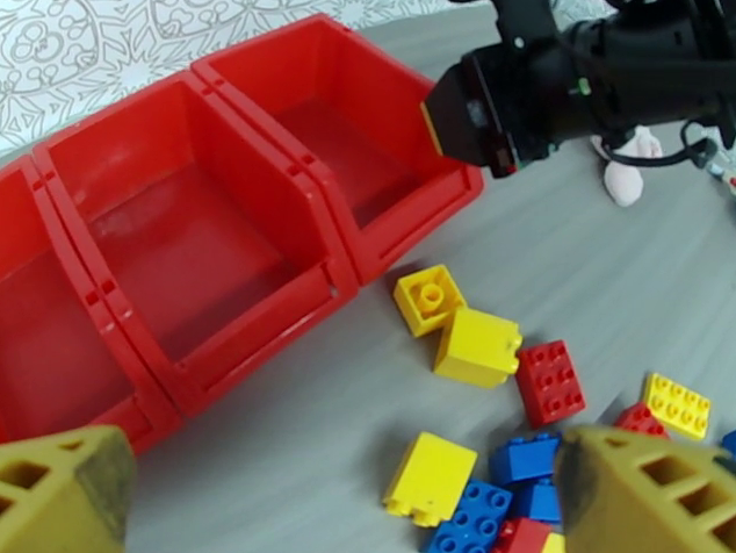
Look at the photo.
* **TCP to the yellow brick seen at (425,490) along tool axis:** 6.7 cm
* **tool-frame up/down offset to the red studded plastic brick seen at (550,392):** 11.6 cm down
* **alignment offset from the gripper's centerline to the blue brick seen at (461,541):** 6.3 cm right and 14.8 cm down
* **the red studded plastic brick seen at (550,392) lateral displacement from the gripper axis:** 12.6 cm right
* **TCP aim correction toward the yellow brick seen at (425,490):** 4.3 cm right and 12.3 cm down
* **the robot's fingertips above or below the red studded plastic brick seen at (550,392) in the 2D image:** below
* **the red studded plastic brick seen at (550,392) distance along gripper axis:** 12.1 cm
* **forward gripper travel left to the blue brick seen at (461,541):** 4.6 cm
